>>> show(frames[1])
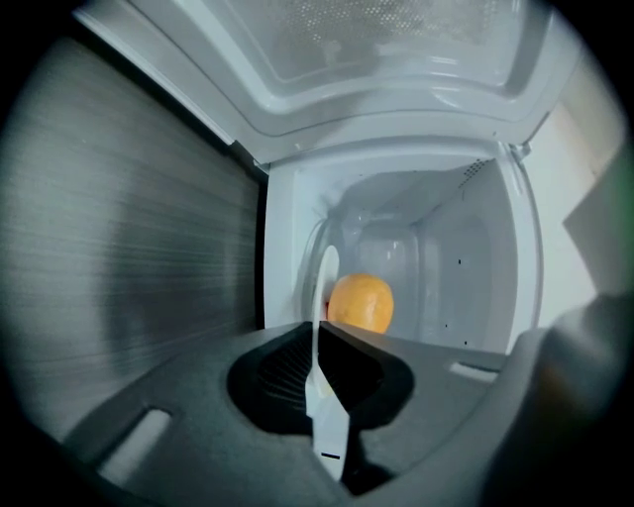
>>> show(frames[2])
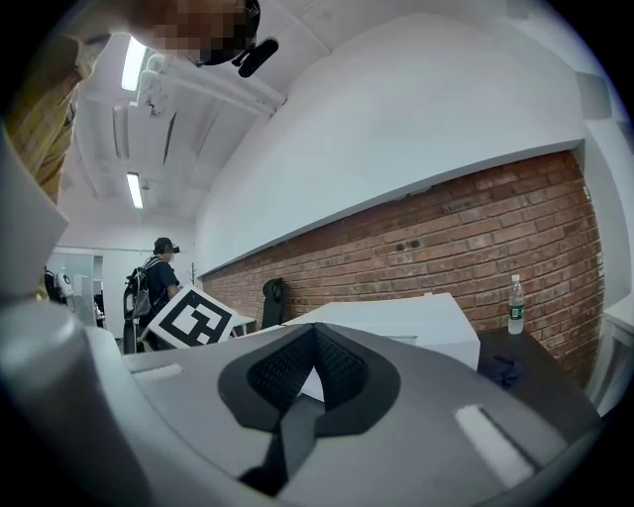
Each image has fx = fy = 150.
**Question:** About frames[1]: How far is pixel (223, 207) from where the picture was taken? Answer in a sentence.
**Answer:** Looking through the camera, pixel (223, 207) is about 0.106 m away.

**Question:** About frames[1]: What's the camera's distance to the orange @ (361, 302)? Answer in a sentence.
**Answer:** The orange @ (361, 302) has a depth from the camera of 0.119 m.

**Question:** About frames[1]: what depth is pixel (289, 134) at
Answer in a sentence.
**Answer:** From the look of it, pixel (289, 134) is 0.093 m from the camera.

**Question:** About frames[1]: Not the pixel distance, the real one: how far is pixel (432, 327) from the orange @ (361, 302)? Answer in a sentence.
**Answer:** The estimated distance from the orange @ (361, 302) to pixel (432, 327) is 0.229 m.

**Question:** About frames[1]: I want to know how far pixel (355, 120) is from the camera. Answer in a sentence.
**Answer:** Pixel (355, 120) lies at roughly 0.079 m from the camera.

